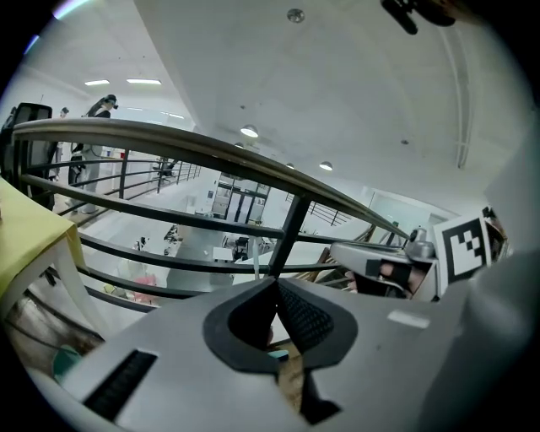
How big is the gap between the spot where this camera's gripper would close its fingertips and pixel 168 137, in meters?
0.374

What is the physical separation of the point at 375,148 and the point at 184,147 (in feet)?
14.062

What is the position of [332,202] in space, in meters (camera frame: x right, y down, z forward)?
(0.249, -0.051, 0.497)

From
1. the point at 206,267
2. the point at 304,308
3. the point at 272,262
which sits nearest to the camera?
the point at 304,308

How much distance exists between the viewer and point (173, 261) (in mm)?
359

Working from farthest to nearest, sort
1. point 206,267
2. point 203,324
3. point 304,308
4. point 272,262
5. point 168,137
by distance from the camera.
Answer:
1. point 272,262
2. point 206,267
3. point 168,137
4. point 304,308
5. point 203,324

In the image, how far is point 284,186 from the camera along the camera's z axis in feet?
1.312

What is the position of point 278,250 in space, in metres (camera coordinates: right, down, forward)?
(0.025, 0.143, 0.496)

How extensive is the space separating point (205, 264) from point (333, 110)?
12.729 ft

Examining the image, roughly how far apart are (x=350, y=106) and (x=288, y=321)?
371.0 centimetres

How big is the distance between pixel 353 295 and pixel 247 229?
372mm

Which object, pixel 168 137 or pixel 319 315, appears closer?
pixel 319 315

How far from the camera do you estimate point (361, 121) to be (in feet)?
7.555

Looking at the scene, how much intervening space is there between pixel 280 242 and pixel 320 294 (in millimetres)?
419

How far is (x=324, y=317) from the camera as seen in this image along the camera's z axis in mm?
53

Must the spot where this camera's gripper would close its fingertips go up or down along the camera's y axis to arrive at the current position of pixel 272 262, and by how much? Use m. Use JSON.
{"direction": "down", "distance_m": 0.150}

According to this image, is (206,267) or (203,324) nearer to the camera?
(203,324)

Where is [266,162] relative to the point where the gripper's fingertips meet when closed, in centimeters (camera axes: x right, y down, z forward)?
(-2.4, -20.1, 23.6)

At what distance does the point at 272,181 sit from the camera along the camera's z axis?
14.88 inches

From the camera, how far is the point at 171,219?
1.023ft

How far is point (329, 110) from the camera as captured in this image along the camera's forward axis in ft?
8.355

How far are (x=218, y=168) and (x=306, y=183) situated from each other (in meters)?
0.278

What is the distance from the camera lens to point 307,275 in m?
3.021

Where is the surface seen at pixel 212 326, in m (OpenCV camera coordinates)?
(-0.027, 0.051, 0.043)

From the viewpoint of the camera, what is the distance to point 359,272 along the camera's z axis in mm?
126

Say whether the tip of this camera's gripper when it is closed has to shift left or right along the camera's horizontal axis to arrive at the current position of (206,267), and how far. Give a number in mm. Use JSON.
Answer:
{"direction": "left", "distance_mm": 243}
